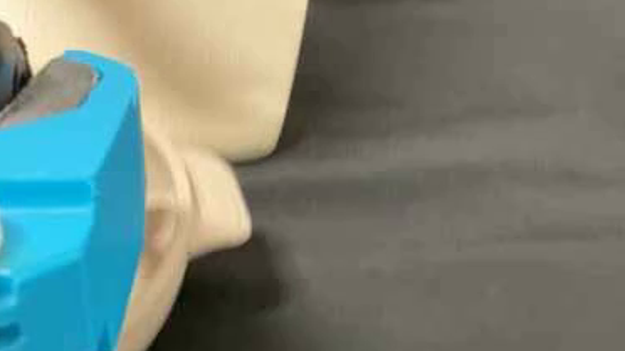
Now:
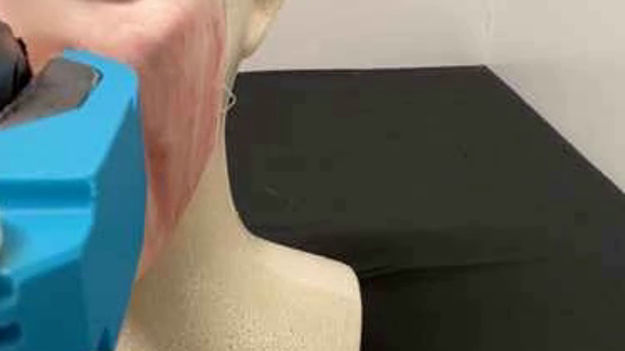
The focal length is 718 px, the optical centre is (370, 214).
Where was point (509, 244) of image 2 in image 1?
out of view
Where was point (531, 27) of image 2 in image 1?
out of view
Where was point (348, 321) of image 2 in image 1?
out of view
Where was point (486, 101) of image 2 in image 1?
out of view
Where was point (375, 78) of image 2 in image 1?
out of view
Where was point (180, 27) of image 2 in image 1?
out of view
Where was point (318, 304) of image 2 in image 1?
out of view
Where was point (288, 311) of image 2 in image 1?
out of view
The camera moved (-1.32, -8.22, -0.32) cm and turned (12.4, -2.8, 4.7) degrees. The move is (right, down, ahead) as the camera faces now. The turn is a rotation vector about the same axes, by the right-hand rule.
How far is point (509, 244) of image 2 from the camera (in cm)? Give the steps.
Same point in image 1: out of view, so can't triangulate
Estimated depth ≈ 54.1 cm
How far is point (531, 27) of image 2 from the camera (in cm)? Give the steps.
Same point in image 1: out of view, so can't triangulate
Estimated depth ≈ 79.9 cm
